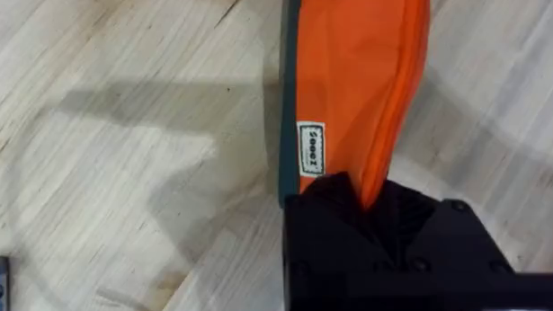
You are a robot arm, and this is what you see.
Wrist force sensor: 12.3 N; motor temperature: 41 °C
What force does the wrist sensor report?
12.3 N
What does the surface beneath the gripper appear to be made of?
The surface appears to be made of light-coloured wood.
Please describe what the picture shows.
A black gripper is positioned at an orange fabric item with a dark edge and a small white label, above a pale wood-grain surface marked by shadows.
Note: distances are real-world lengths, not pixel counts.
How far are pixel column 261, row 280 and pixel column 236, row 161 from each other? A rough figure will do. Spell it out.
nine centimetres
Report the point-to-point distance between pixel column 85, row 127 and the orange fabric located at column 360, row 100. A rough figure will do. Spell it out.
eighteen centimetres
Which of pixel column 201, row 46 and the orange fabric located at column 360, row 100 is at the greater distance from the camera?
pixel column 201, row 46
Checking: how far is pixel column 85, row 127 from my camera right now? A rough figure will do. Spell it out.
twenty-two centimetres
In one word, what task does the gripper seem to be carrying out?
Grasping
